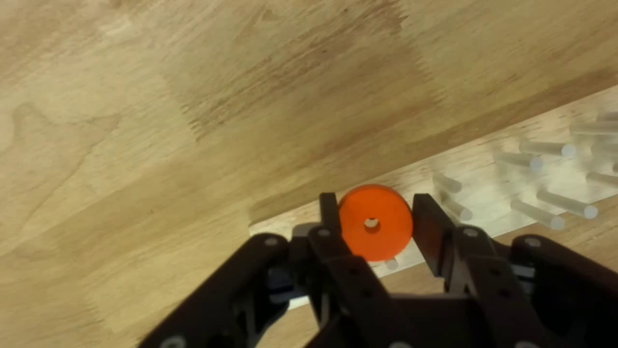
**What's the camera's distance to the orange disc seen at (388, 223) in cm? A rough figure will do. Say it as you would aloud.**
Sixteen centimetres.

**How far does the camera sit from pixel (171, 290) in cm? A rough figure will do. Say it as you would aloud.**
Twenty-two centimetres.

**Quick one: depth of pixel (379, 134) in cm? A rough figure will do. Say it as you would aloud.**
Twenty centimetres.

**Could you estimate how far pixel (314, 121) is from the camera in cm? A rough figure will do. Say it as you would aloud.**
Twenty centimetres.

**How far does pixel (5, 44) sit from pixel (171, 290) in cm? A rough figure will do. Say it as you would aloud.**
Seventeen centimetres.

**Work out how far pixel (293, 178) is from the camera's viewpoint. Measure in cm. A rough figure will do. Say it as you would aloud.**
Twenty-one centimetres.

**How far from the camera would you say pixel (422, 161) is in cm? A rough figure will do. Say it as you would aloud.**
Twenty centimetres.

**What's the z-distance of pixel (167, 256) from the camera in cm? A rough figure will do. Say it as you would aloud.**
Twenty-two centimetres.

